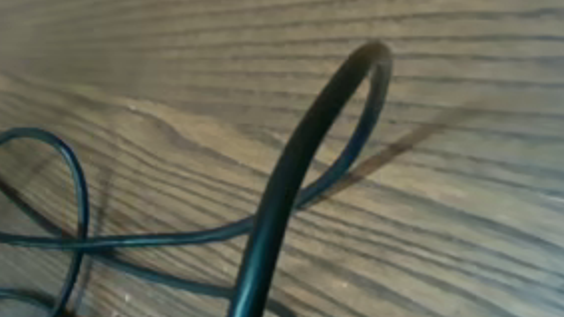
- Of the spot at pixel column 108, row 154 and the spot at pixel column 46, row 26, which is a longer way from the camera?
- the spot at pixel column 46, row 26
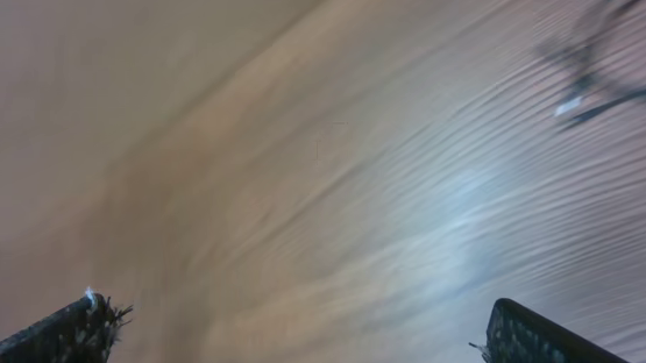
- Of the spot at pixel column 560, row 104 and the spot at pixel column 85, row 120, which is a longer way from the camera?
- the spot at pixel column 85, row 120
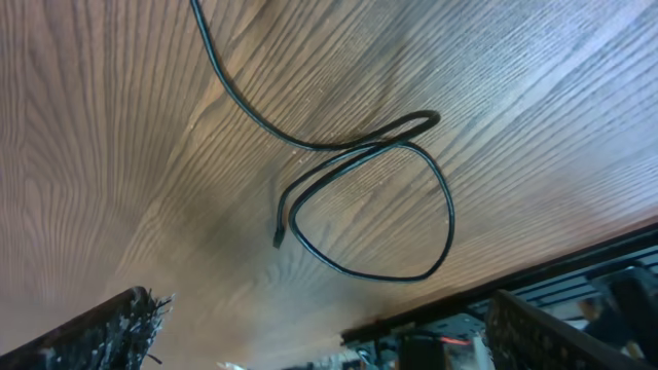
- Of the spot at pixel column 559, row 229 and the spot at pixel column 371, row 250, which is a longer way from the camera?
- the spot at pixel column 371, row 250
